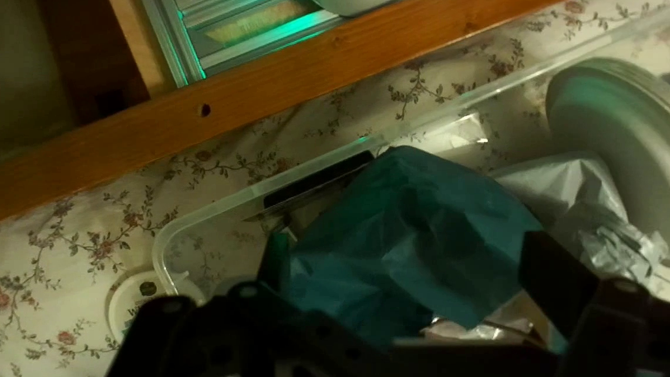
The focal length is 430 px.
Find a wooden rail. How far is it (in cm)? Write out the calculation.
Pixel: (277, 77)
Opposite edges: (263, 57), (284, 109)
Size in the image = sqrt((284 - 263)^2 + (109 - 57)^2) = 56 px
True size: about 6.2 cm
Distance = focal length * true size / size in the image = 430 * 6.2 / 56 = 47.6 cm
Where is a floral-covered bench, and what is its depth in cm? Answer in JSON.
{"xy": [36, 331], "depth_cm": 65.3}
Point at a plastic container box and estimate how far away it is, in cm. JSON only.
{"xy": [236, 197], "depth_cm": 36.3}
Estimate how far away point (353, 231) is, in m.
0.27
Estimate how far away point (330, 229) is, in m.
0.29
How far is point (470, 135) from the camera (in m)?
0.61
